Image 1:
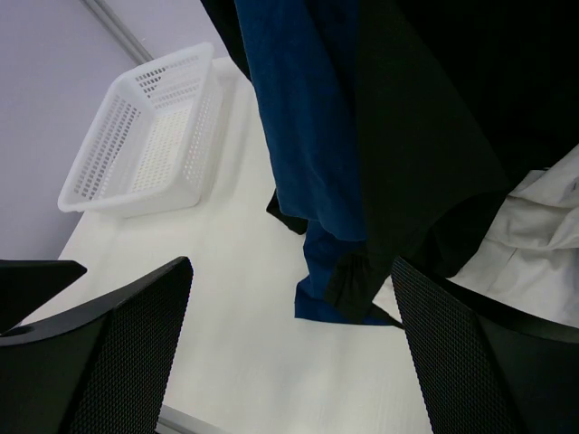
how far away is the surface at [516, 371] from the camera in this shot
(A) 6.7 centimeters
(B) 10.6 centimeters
(A)
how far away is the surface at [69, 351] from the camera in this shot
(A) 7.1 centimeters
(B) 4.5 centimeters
(A)
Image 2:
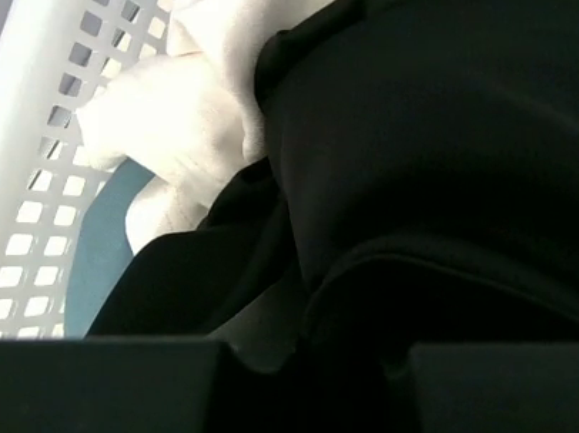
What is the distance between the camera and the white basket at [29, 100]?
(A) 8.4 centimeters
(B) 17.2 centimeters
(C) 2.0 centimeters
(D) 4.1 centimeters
(B)
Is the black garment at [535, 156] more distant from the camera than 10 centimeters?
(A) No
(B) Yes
(A)
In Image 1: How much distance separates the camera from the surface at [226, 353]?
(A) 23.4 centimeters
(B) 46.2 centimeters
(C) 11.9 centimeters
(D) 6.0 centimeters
(B)
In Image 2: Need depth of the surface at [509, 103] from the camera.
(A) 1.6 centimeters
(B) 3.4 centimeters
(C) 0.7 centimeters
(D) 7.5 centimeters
(D)
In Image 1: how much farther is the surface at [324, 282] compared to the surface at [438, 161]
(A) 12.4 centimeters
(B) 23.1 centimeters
(B)
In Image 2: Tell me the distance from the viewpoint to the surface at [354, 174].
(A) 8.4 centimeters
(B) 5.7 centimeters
(A)
